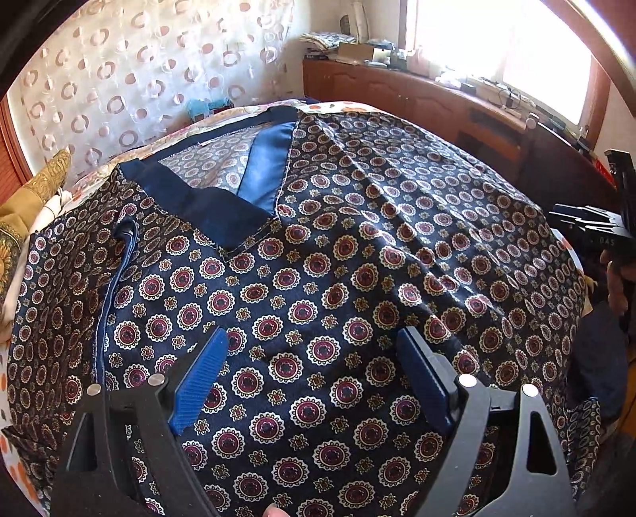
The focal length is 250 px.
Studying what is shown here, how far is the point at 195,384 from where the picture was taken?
7.4cm

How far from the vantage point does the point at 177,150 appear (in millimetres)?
251

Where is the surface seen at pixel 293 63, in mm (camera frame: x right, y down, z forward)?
(-150, -1650, 1472)

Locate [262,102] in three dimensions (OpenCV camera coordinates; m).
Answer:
(-0.388, -1.313, 1.606)

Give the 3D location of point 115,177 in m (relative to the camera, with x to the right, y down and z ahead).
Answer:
(-0.228, -0.105, 0.204)

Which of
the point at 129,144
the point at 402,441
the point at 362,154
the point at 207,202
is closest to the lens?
the point at 402,441

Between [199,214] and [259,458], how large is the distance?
15.1cm

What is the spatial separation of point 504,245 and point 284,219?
18.4cm

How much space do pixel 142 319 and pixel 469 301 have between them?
0.185m

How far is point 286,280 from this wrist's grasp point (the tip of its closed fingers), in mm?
32

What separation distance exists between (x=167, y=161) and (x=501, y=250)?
0.354 m

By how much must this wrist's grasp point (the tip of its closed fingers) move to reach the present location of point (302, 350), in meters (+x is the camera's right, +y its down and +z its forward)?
(-0.004, 0.005, -0.017)

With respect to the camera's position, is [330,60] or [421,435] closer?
[421,435]

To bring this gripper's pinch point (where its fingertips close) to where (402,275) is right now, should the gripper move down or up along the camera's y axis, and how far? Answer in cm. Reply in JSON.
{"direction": "up", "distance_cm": 3.1}

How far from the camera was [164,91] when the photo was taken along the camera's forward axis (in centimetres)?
117.0

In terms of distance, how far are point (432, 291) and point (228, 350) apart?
111 mm

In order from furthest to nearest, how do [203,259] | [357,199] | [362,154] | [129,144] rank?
[129,144], [362,154], [357,199], [203,259]

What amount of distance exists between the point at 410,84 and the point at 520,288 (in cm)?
138.2

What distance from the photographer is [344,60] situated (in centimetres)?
123.7

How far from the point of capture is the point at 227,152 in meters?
0.232

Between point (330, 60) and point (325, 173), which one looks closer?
point (325, 173)

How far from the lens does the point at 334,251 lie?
0.143 metres

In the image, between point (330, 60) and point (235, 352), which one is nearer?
point (235, 352)

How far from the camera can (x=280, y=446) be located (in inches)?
3.40

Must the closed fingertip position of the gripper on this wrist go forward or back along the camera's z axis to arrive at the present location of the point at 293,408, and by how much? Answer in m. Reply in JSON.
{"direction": "back", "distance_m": 0.033}

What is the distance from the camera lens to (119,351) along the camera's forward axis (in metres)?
0.094

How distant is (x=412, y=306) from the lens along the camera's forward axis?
117 millimetres
